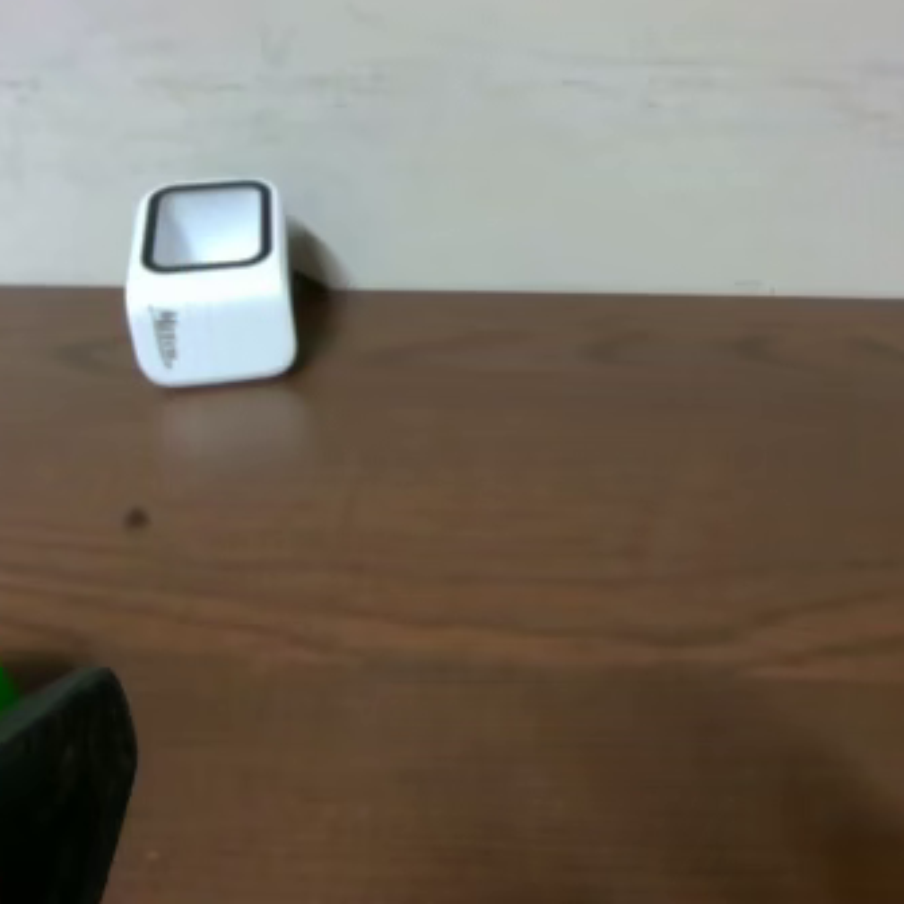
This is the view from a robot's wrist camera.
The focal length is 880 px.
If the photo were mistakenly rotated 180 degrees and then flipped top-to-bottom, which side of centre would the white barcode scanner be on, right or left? right
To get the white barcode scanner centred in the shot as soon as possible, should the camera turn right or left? left
